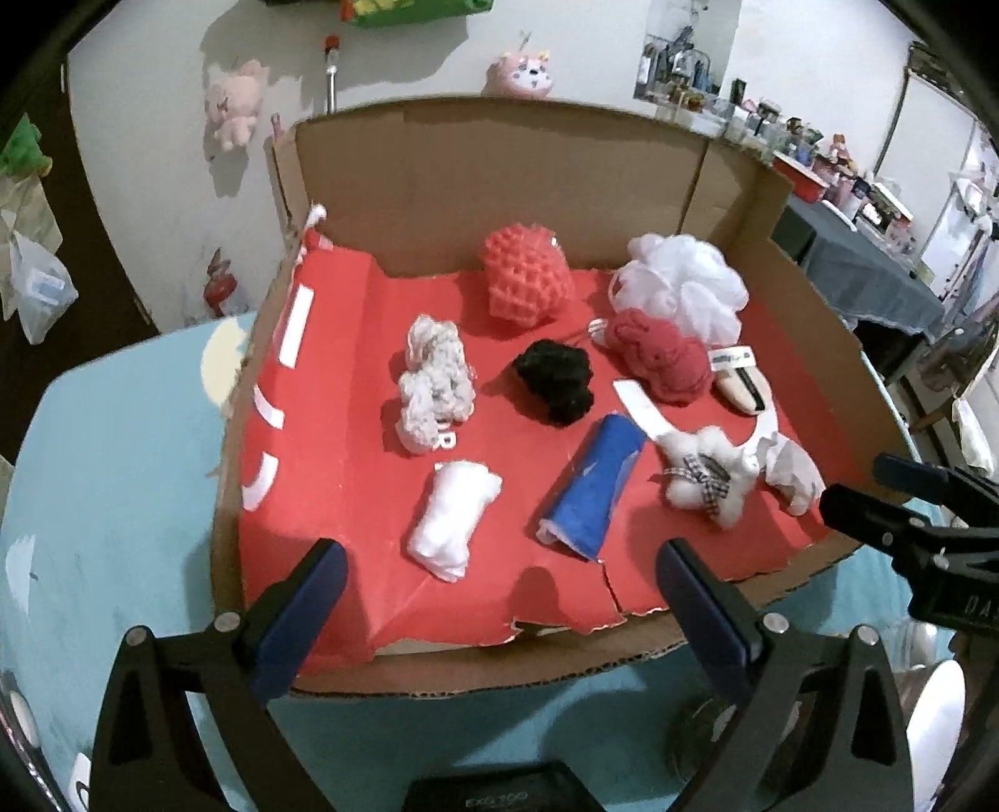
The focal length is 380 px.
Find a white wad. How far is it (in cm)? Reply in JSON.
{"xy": [452, 518], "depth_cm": 15.1}
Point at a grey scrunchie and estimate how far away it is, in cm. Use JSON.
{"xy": [433, 381], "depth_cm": 17.5}
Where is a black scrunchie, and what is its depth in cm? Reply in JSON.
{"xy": [555, 381], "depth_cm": 18.0}
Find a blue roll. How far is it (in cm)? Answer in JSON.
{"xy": [595, 488], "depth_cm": 16.4}
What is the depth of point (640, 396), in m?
0.217
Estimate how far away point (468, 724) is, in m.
0.126
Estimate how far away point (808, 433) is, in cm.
21.2
